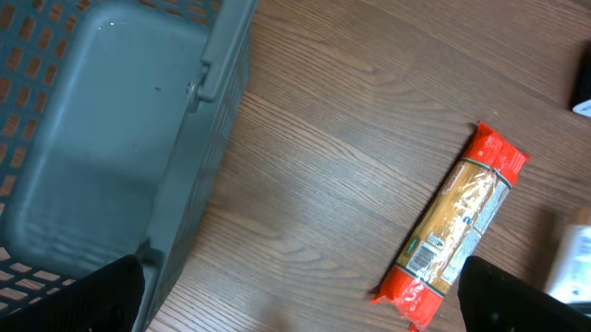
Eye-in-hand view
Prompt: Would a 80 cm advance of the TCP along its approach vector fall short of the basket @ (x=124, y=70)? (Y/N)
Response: N

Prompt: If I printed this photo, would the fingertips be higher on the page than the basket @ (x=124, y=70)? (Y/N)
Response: N.

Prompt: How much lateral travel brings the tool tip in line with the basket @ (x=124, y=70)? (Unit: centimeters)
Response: 24.0 cm to the left.

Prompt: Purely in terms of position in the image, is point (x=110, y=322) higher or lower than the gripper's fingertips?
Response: Lower.

